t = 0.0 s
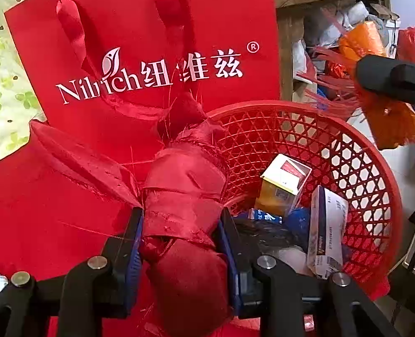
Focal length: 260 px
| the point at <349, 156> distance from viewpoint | 26 cm. |
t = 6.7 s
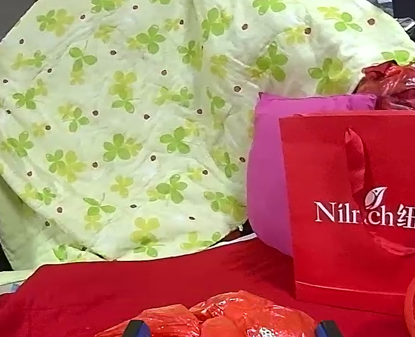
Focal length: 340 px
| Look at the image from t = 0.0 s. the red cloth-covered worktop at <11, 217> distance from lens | 40 cm. |
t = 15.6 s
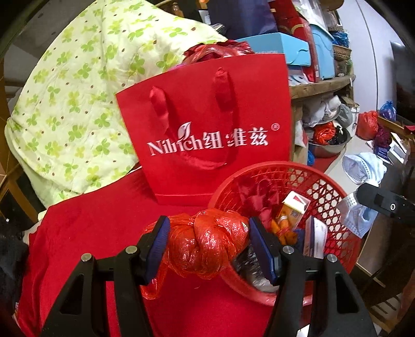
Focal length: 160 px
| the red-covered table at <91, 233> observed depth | 43 cm. |
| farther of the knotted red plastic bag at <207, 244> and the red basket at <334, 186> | The red basket. |
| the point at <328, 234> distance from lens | 21 cm. |
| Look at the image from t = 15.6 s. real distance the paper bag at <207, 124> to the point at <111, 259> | 27 cm. |
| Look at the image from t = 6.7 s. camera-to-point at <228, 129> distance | 102 cm. |
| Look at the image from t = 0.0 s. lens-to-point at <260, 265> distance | 8 cm. |
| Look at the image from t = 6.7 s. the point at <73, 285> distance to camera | 76 cm. |
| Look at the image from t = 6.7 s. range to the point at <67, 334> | 64 cm. |
